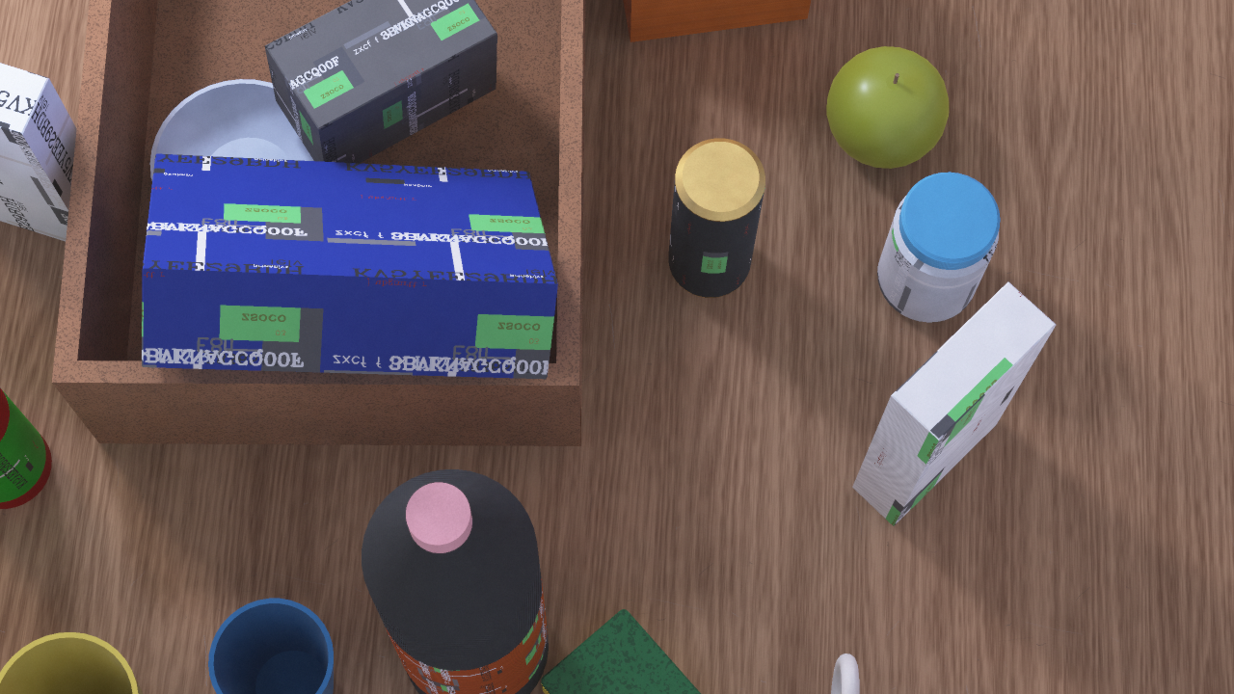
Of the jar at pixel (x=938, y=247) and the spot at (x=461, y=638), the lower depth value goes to the spot at (x=461, y=638).
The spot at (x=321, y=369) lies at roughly 1.17 m from the camera.
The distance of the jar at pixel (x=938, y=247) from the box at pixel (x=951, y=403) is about 0.15 m.
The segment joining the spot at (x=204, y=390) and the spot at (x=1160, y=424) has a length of 0.59 m.
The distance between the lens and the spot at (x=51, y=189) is 1.26 m.
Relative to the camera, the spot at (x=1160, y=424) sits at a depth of 1.31 m.
